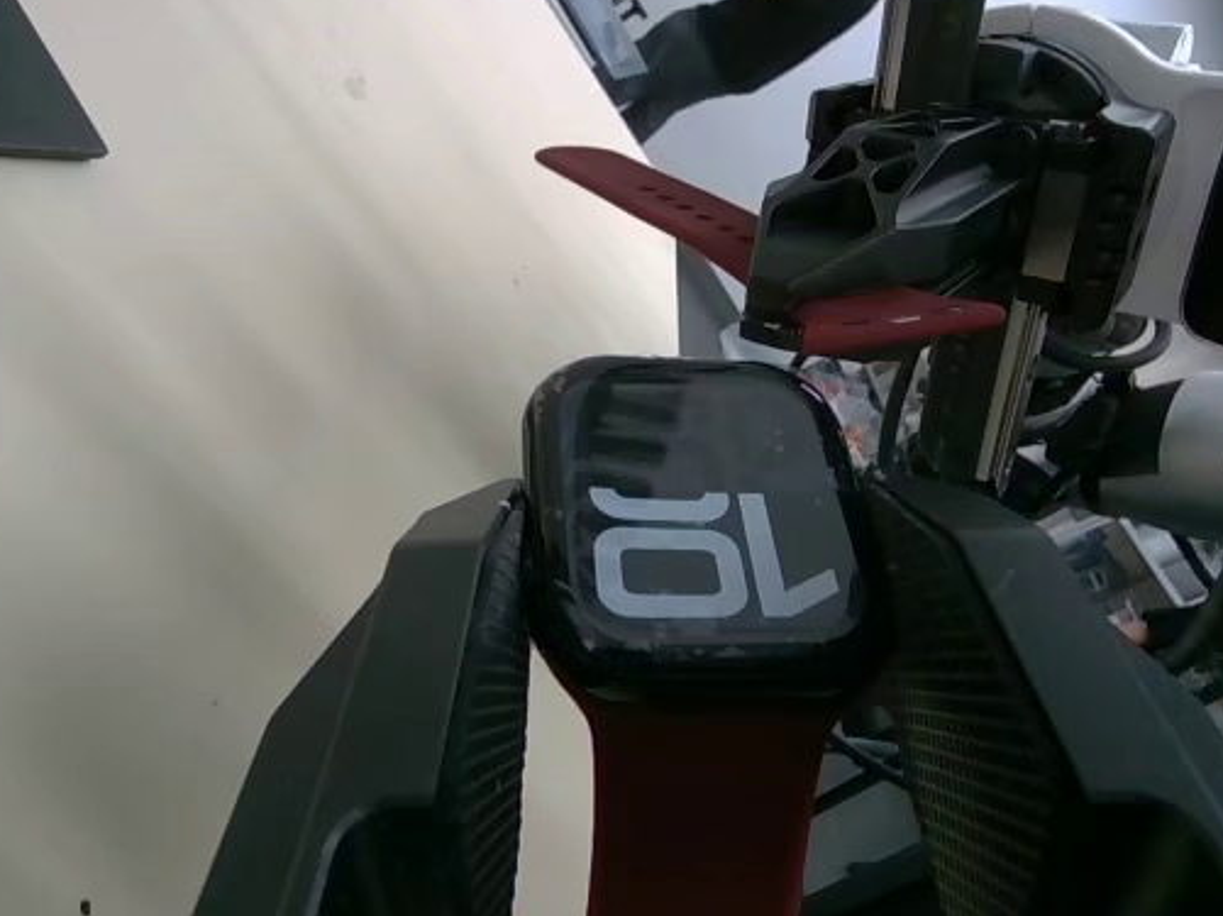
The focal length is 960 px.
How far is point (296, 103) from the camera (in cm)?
23.1
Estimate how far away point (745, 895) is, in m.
0.089
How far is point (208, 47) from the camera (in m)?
0.210
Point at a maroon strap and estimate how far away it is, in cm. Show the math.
Pixel: (706, 790)
Endpoints: (594, 846), (804, 846)
Apparent span = 804 - 594 = 210 px
True span ≈ 2.0 cm
Depth = focal length × true span / apparent span = 960 × 2.0 / 210 = 9.1 cm
